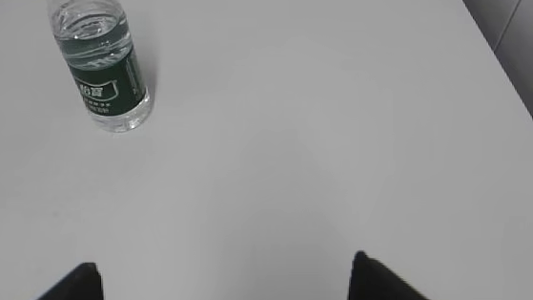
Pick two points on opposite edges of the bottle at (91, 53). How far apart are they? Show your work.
Real size ≈ 5.5 cm
Opposite edges: (66, 61), (132, 41)
Size in pixels = √((132 − 66)² + (61 − 41)²) = 69 px
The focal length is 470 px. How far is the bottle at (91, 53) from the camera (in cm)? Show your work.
Depth = focal length × real size ÷ size in pixels = 470 × 5.5 ÷ 69 = 37.5 cm
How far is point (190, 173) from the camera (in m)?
0.410
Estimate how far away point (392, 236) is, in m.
0.363
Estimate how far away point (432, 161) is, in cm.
40.2
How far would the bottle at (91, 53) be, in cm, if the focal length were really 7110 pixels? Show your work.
Depth = focal length × real size ÷ size in pixels = 7110 × 5.5 ÷ 69 = 566.7 cm
